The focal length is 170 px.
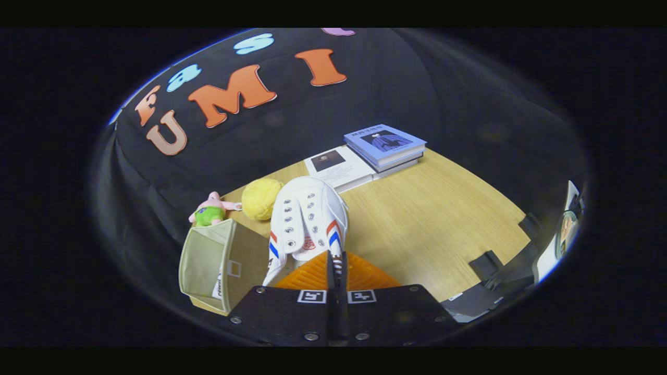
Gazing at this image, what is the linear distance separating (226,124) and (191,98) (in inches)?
8.43

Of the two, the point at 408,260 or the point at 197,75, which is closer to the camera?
the point at 408,260

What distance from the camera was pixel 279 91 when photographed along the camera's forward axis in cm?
54.2

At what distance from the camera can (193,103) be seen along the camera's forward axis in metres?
0.477

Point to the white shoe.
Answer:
(307, 219)

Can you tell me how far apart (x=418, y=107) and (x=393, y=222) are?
27.37 inches

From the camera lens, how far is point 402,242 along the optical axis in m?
0.244

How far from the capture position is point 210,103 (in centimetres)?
50.4

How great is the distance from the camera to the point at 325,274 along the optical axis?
0.325ft

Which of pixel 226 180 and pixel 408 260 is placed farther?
pixel 226 180

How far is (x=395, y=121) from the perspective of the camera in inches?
26.24

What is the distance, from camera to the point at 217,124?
22.31 inches

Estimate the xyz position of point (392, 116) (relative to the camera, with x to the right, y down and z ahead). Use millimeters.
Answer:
(386, -321, 657)

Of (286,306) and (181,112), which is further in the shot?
(181,112)

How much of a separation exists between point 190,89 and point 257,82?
0.298 metres

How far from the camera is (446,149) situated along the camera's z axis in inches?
29.80

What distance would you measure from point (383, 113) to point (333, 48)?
368 millimetres

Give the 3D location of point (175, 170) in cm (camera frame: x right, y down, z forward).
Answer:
(-73.4, -7.5, 64.1)
